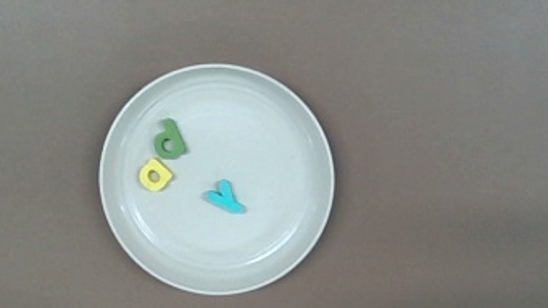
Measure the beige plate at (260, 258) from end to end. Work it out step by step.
Real size ≈ 20.0 cm
Edges: (99, 179), (336, 179)
Apparent size = 336 - 99 = 237 px
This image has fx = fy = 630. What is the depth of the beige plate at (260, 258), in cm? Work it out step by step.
Depth = focal length · real size / apparent size = 630 · 20.0 / 237 = 53.2 cm
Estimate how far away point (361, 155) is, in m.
0.546
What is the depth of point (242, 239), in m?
0.558
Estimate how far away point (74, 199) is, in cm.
55.5
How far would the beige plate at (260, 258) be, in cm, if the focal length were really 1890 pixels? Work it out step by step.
Depth = focal length · real size / apparent size = 1890 · 20.0 / 237 = 159.5 cm
